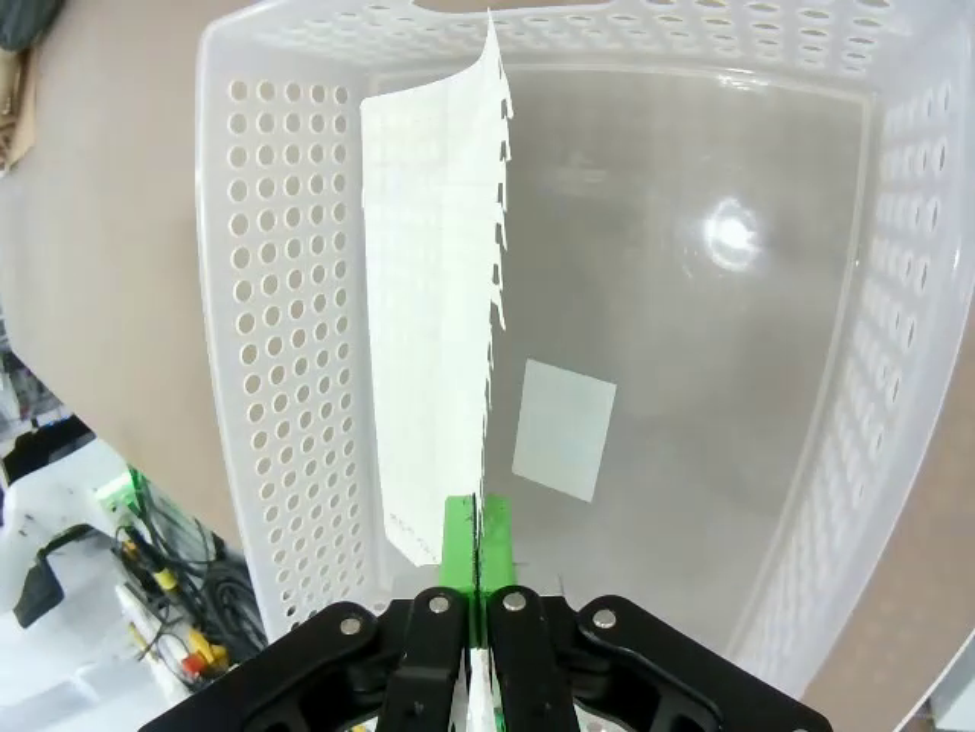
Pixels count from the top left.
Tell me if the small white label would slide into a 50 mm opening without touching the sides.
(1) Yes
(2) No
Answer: 1
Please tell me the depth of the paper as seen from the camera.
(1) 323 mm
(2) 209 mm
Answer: 2
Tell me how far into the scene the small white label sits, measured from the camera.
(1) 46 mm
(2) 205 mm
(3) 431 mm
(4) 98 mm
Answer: 2
